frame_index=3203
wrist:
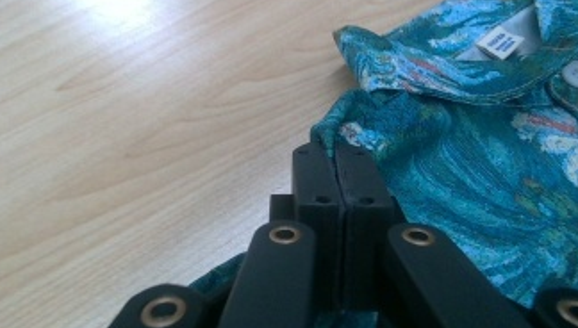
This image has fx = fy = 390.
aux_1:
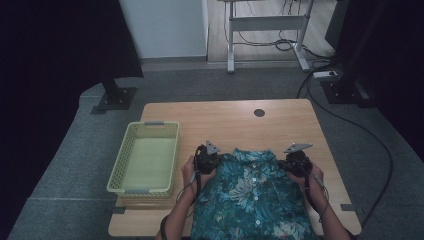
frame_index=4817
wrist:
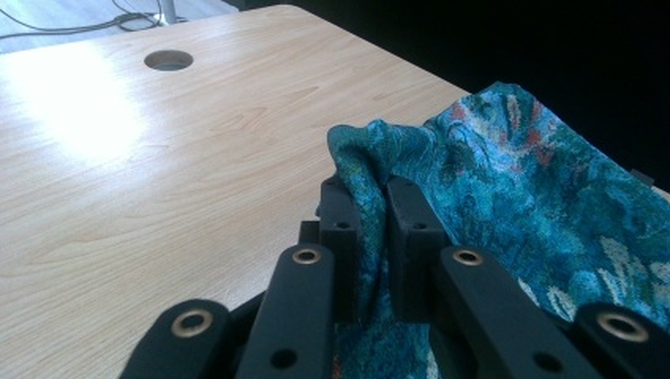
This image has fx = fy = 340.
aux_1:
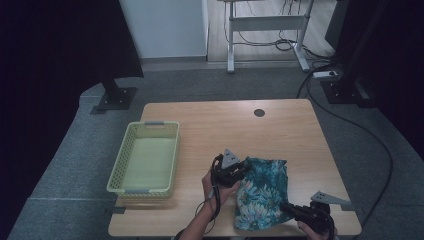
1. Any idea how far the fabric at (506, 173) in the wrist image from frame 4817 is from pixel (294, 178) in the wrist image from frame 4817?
15.6 cm
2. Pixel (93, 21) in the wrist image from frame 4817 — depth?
It's about 173.5 cm away.
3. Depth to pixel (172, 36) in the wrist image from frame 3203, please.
19.7 cm from the camera.
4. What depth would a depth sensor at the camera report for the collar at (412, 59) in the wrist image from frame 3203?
It's 16.4 cm away.
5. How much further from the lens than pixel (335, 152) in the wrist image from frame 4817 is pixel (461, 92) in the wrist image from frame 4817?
by 29.9 cm
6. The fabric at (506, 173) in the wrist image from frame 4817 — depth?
The camera is 16.1 cm from the fabric at (506, 173) in the wrist image from frame 4817.
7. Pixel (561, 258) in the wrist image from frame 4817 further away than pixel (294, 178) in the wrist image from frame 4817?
No.
